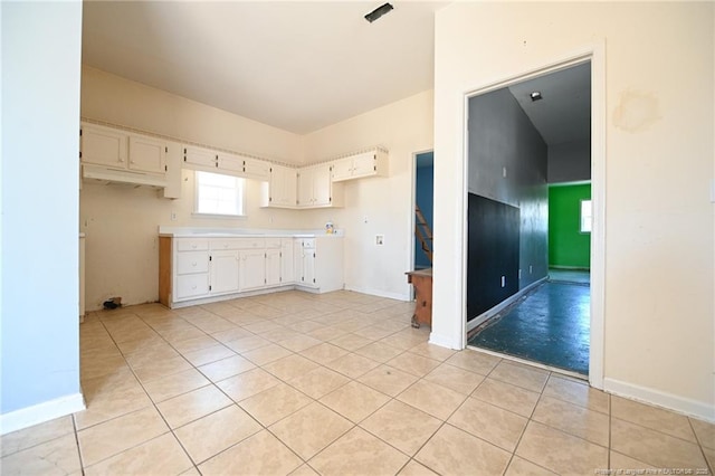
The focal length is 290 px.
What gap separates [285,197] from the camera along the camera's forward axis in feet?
17.2

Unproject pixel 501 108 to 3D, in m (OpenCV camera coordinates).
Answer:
(1.97, -1.77, 4.01)

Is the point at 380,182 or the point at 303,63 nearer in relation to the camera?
the point at 303,63

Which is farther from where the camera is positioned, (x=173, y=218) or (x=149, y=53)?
(x=173, y=218)

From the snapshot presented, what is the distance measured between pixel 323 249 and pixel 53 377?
3.45m

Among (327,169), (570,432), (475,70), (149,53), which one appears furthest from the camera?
(327,169)

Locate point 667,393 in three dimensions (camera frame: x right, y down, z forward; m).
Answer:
(1.74, 0.87, 1.64)

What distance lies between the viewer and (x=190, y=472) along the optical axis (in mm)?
1172

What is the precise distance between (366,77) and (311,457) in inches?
156

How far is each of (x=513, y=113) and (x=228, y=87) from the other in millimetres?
4201

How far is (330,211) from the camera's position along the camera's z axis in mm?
5391

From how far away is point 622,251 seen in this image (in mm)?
1778

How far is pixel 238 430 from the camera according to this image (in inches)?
56.3

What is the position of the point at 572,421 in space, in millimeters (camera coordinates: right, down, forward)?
(1115, 953, 1516)

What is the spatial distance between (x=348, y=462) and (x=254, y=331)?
194 centimetres

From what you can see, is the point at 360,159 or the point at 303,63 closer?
the point at 303,63

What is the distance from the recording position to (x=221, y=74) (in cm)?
365

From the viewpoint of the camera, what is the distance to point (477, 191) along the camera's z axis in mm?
3193

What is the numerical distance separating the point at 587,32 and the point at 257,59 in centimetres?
310

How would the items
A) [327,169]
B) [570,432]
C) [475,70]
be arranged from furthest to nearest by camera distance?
1. [327,169]
2. [475,70]
3. [570,432]

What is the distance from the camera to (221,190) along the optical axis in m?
4.75

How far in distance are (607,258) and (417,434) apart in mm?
1564

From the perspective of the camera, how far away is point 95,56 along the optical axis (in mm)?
3299
